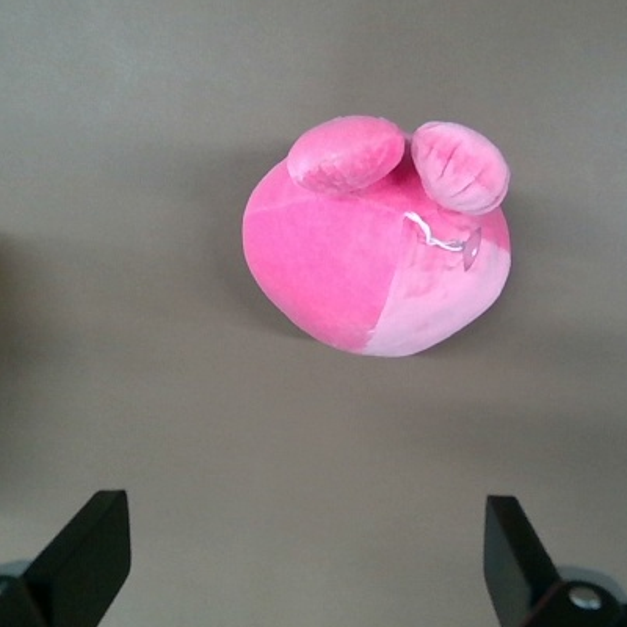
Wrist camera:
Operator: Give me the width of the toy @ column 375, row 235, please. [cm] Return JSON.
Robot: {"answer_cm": 17.7}
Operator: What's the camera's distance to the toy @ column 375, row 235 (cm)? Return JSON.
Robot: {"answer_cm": 34.8}
